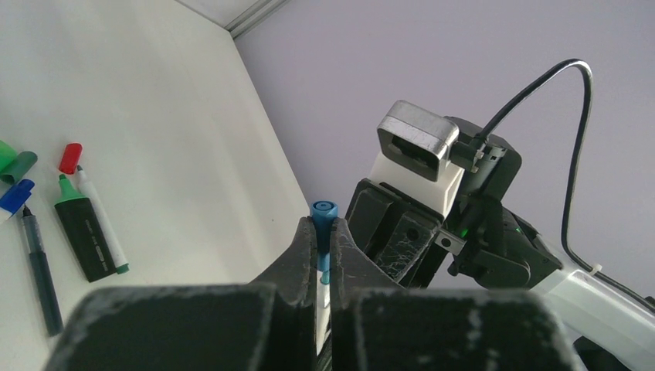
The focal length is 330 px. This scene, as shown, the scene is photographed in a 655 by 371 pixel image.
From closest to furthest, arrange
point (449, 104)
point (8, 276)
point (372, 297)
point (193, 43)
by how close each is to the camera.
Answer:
point (372, 297)
point (8, 276)
point (193, 43)
point (449, 104)

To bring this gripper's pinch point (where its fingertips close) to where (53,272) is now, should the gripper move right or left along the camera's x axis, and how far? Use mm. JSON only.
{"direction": "left", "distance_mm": 219}

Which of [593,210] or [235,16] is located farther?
[235,16]

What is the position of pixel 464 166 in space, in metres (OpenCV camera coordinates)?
(0.079, -0.012, 0.194)

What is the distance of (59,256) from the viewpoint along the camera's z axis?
27.1cm

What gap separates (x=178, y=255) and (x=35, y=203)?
0.462 ft

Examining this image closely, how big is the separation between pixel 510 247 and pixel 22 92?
457 mm

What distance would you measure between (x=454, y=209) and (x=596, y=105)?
1.738ft

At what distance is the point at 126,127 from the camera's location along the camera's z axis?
1.276 ft

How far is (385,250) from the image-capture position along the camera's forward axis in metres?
0.207

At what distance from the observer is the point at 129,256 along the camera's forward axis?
0.323 metres

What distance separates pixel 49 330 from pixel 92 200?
0.113 metres

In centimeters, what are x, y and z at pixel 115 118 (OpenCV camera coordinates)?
(-24.7, -7.9, 38.0)

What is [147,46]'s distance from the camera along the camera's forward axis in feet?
1.593

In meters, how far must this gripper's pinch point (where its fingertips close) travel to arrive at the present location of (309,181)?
0.642

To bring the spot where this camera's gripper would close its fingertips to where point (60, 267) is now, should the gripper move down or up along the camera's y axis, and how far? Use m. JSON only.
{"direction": "down", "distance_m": 0.048}

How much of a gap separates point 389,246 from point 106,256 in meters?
0.252

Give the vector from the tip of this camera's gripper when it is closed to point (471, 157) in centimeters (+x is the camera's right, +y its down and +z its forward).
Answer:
(8.2, -3.4, 3.7)

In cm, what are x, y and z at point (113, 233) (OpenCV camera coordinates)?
(-20.1, 4.4, 30.7)

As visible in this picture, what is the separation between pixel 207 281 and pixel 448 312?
409 millimetres

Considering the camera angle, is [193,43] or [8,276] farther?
[193,43]

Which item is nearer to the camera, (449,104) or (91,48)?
(91,48)

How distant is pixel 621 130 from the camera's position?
1.955ft

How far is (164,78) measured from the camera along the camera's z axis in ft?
1.613

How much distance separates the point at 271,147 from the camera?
70.5 cm

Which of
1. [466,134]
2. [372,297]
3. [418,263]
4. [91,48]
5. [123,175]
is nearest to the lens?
[372,297]

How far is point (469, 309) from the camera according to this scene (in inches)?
1.29
